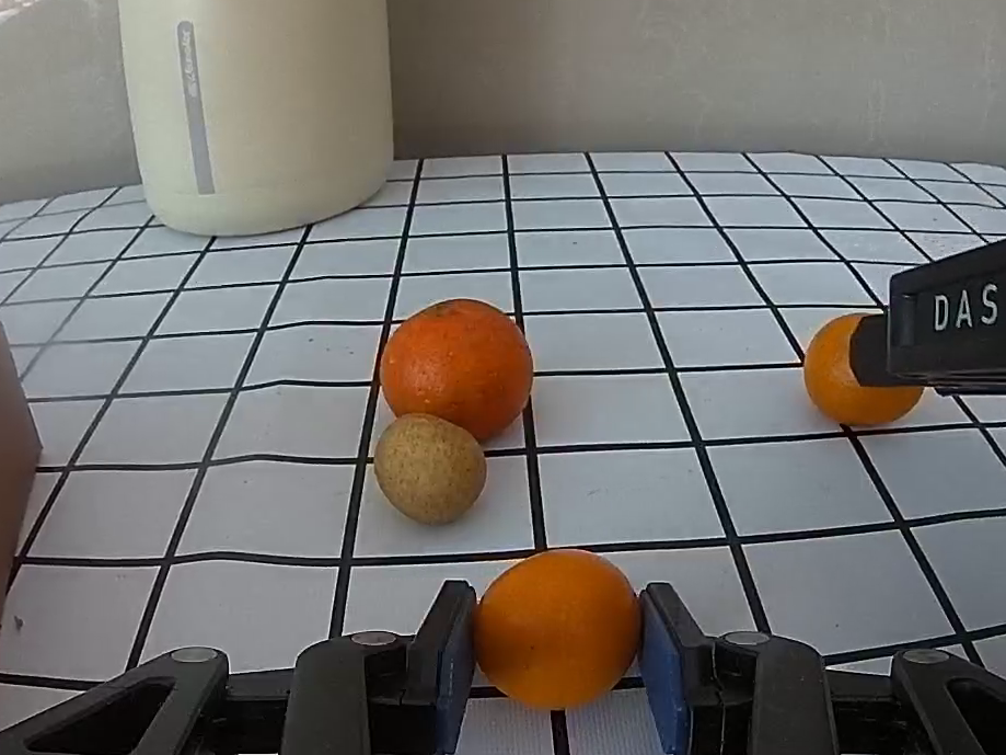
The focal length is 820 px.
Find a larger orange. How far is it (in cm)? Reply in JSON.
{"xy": [556, 627], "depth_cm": 13.5}
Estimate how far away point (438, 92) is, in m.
0.456
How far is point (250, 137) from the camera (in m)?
0.328
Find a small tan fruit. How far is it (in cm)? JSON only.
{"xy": [428, 464], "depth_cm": 18.8}
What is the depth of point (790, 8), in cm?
44.0
